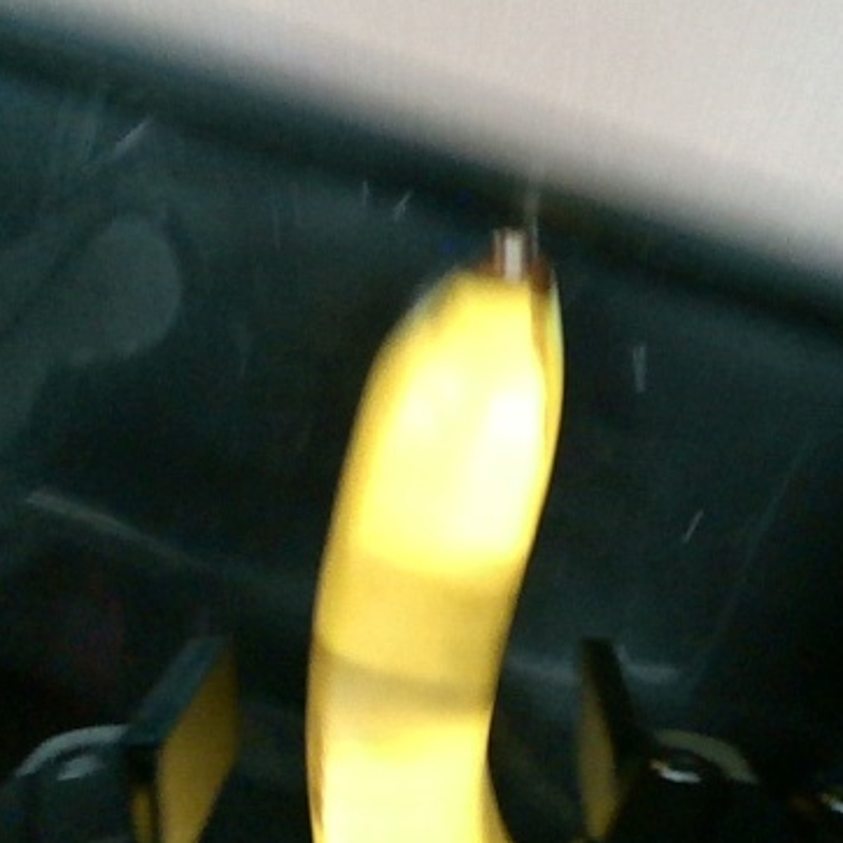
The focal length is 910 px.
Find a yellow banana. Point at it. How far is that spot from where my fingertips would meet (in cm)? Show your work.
Where the fingertips would meet: pixel (402, 716), depth ≈ 16.4 cm
Yellow banana: pixel (443, 483), depth ≈ 14.2 cm
Forward = object depth − fingertip depth = 14.2 − 16.4 = -2.2 cm
Right of the fingertips ≈ 0.8 cm
Down from the fingertips ≈ -4.5 cm
Distance = √(forward² + right² + down²) = √((-2.2)² + 0.8² + (-4.5)²) = 5.1 cm
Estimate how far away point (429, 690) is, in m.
0.151
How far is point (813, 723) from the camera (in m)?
0.197
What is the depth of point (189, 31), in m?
0.166
